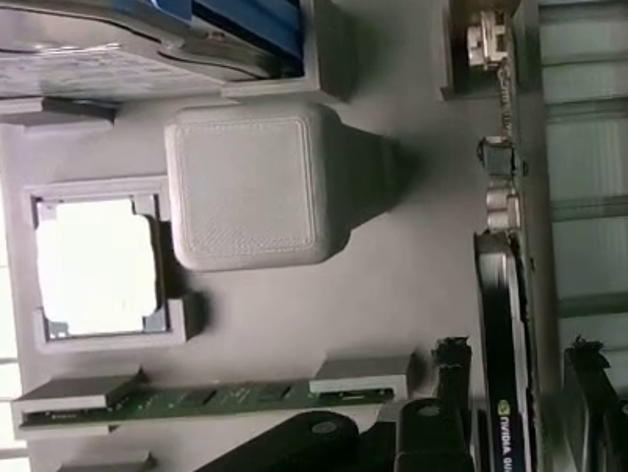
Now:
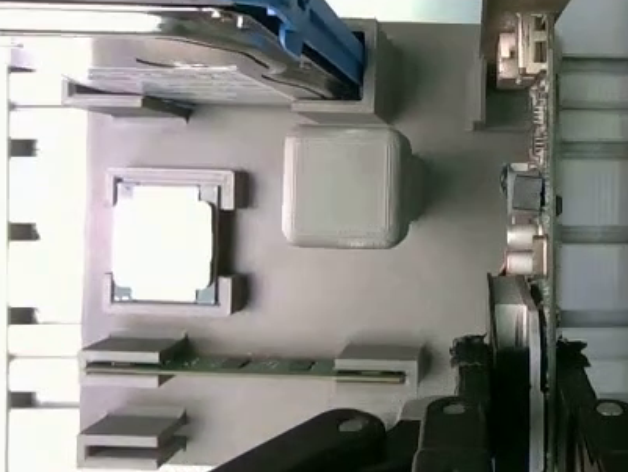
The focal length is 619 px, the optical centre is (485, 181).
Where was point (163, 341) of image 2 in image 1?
[114, 378]
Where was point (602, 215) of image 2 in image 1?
[602, 185]
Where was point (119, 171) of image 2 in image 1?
[37, 189]
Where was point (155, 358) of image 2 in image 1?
[102, 402]
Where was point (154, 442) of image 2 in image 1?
out of view
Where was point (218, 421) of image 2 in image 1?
[188, 461]
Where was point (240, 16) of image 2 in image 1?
out of view
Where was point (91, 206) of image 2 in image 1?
[12, 232]
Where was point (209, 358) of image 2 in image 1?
[168, 394]
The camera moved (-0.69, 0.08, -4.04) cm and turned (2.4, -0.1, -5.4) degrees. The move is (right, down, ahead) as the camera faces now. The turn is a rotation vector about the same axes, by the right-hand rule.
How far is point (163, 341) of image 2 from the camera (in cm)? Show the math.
In image 1: (114, 378)
Lens distortion: small
Corrected for the turn = (114, 378) rotated by (-2.4, 0.1, 5.4) degrees = (92, 370)
Shift in x = 92 - 163 = -71 px
Pixels from centre = 92 - 485 = -393 px
Depth = (focal length · move right - pixels from centre · move ahead) / shift = (619 · (-0.69) - (-393) · (-4.04)) / (-71) = (-427.11 - 1587.72) / (-71) = -2014.83 / (-71) = 28.4 cm
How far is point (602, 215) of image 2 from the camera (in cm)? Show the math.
In image 1: (602, 185)
Lens distortion: small
Corrected for the turn = (602, 185) rotated by (-2.4, 0.1, 5.4) degrees = (601, 222)
Shift in y = 222 - 215 = 7 px, too small to triangulate
Depth by eye ≈ 29.2 cm
